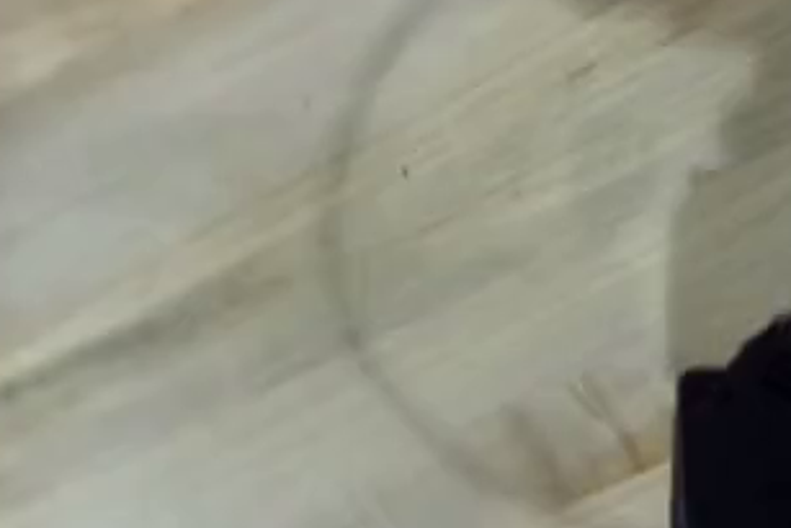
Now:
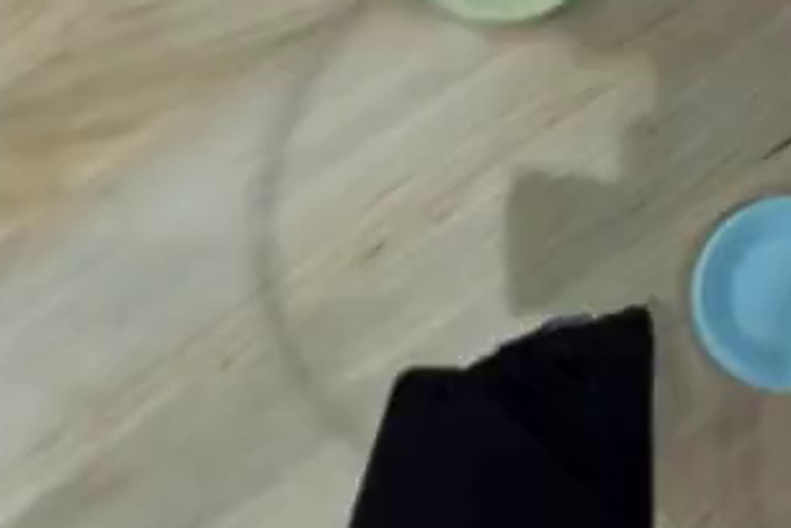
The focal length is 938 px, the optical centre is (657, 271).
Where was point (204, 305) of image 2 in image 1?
[396, 99]
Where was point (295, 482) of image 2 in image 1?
[459, 306]
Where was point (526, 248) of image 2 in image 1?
[748, 93]
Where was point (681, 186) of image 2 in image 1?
out of view
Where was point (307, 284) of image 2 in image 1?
[507, 95]
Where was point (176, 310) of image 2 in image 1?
[366, 100]
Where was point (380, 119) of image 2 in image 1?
out of view
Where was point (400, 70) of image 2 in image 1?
out of view
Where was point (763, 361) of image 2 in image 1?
out of view
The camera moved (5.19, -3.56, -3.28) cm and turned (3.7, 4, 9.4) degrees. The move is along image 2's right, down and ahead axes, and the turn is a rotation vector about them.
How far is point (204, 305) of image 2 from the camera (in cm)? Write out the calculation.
In image 1: (396, 99)
Lens distortion: small
Without the rotation = (396, 99) rotated by (-3.7, -4, -9.4) degrees = (306, 208)
Shift in x = 306 - 204 = 102 px
Pixels from centre = 306 - 657 = -351 px
Depth = (focal length * move right - pixels from centre * move ahead) / shift = (938 * 5.19 - (-351) * (-3.28)) / 102 = (4868.22 - 1151.28) / 102 = 3716.94 / 102 = 36.4 cm
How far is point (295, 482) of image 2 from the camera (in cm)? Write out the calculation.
In image 1: (459, 306)
Lens distortion: small
Without the rotation = (459, 306) rotated by (-3.7, -4, -9.4) degrees = (402, 406)
Shift in x = 402 - 295 = 107 px
Pixels from centre = 402 - 657 = -255 px
Depth = (focal length * move right - pixels from centre * move ahead) / shift = (938 * 5.19 - (-255) * (-3.28)) / 107 = (4868.22 - 836.4) / 107 = 4031.82 / 107 = 37.7 cm
